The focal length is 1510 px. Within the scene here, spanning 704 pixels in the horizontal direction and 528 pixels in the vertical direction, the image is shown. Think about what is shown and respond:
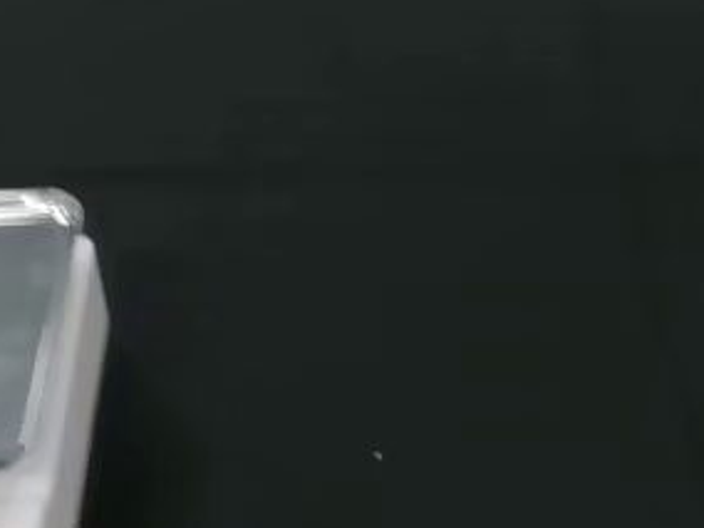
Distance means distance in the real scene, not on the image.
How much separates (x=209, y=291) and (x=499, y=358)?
0.465ft

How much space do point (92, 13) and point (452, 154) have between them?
25.3cm

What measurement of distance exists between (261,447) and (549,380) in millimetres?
131

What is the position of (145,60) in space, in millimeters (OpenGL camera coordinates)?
(-119, 117, -863)

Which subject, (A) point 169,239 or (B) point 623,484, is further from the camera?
(A) point 169,239

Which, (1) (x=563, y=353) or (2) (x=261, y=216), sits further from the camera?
(2) (x=261, y=216)

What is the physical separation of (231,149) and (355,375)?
0.179 meters

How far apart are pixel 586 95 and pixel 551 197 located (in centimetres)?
9.1

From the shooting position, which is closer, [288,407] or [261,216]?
[288,407]

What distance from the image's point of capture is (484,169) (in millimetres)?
782

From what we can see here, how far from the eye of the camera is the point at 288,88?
0.839m

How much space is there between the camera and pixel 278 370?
2.223 ft

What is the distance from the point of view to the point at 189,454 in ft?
2.104

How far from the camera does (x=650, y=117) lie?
81.3 cm

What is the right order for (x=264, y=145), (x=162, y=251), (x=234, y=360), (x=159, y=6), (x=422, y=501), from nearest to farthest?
1. (x=422, y=501)
2. (x=234, y=360)
3. (x=162, y=251)
4. (x=264, y=145)
5. (x=159, y=6)

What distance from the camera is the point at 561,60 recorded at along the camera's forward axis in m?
0.854

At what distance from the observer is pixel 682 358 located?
67.9 cm

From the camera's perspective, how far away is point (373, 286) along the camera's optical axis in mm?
718

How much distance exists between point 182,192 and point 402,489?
22.4 centimetres

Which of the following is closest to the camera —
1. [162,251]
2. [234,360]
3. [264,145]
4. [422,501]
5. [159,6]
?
[422,501]

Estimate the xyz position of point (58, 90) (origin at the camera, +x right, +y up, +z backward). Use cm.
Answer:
(-16.4, 9.7, -84.2)

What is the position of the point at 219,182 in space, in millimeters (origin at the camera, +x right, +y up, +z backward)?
(-69, 42, -779)

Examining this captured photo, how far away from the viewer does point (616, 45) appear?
33.99 inches
